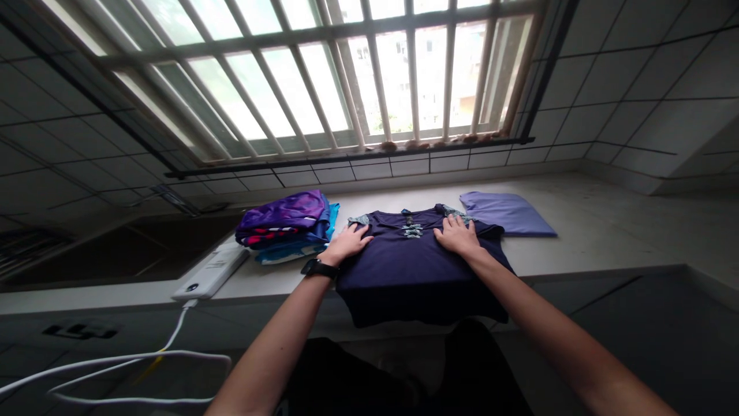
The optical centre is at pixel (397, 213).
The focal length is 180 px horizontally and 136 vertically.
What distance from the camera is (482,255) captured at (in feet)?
1.144

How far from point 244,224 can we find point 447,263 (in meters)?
0.482

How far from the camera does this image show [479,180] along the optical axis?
771 millimetres

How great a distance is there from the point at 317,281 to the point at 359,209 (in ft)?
1.158

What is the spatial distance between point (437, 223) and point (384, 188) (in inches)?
14.96

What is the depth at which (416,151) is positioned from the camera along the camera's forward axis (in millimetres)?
656

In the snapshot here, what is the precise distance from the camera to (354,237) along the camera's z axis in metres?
0.435

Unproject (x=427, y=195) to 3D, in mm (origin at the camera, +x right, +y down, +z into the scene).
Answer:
(113, -90, 682)

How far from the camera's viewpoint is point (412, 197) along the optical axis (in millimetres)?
682

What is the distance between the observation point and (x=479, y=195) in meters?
0.601

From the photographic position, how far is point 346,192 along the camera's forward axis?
2.640 feet

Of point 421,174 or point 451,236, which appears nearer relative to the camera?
point 451,236

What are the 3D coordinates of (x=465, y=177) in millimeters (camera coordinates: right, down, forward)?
(286, -197, 757)

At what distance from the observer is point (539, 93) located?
52.6 centimetres

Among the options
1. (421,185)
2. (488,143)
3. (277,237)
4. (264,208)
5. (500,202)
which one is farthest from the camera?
(421,185)

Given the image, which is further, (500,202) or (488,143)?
(488,143)

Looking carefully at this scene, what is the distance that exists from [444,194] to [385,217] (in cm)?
27.2

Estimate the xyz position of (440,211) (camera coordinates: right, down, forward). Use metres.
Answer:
(0.131, -0.007, 0.548)

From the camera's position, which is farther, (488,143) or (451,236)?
(488,143)

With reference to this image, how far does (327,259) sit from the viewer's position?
13.41 inches

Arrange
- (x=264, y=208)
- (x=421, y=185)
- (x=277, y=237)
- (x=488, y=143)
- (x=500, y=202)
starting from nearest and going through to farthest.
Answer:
(x=277, y=237)
(x=264, y=208)
(x=500, y=202)
(x=488, y=143)
(x=421, y=185)

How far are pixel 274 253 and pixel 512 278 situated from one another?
0.499 m

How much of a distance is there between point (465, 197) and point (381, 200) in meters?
0.298
